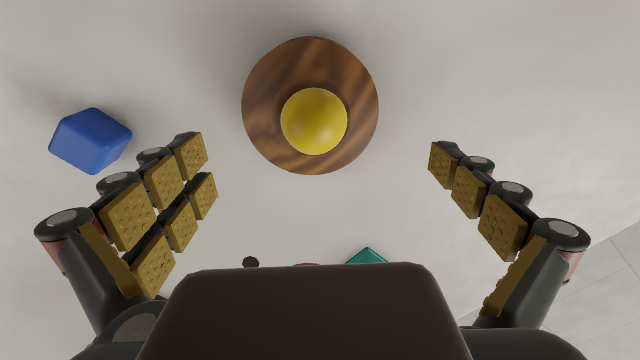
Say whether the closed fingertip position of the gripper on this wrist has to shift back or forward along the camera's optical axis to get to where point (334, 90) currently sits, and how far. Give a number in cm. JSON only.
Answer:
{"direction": "forward", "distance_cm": 5.4}

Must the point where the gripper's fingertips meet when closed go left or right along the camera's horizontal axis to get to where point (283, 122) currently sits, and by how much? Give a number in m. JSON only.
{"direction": "left", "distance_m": 0.026}

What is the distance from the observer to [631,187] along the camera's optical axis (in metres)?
0.337

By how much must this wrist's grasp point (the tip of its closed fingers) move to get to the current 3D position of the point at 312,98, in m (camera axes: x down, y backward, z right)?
(-0.043, -0.020, -0.005)

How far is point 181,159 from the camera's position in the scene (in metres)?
0.138

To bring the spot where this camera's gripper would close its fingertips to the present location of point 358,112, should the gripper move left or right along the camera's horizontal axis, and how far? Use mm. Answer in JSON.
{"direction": "right", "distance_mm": 33}

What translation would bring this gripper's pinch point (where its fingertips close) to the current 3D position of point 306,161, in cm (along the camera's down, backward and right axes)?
(-0.5, -8.8, -1.2)

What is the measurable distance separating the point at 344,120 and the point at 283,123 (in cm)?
4.4

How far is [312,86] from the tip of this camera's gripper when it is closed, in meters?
0.083

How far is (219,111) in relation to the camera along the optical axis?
0.285m

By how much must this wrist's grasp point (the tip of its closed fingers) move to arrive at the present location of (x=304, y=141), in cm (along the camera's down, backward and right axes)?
(-1.5, -2.4, -1.0)

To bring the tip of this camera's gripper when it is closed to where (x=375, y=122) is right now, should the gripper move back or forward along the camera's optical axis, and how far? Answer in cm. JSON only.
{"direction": "forward", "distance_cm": 7.7}

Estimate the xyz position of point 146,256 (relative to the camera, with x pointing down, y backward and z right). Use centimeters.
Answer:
(3.0, -10.9, -6.8)

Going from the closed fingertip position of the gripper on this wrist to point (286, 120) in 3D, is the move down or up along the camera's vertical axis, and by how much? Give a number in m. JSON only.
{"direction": "up", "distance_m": 0.030}

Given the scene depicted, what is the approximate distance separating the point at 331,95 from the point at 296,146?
0.144ft

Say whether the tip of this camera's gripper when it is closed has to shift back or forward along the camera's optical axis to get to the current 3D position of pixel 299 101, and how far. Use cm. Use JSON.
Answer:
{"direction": "forward", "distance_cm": 2.1}

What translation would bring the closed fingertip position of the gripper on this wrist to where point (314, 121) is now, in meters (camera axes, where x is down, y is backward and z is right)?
(-0.027, -0.017, -0.003)

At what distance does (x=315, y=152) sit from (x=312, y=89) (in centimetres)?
4.5

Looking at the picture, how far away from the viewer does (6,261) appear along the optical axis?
388 millimetres

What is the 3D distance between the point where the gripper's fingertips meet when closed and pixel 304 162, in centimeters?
9.0
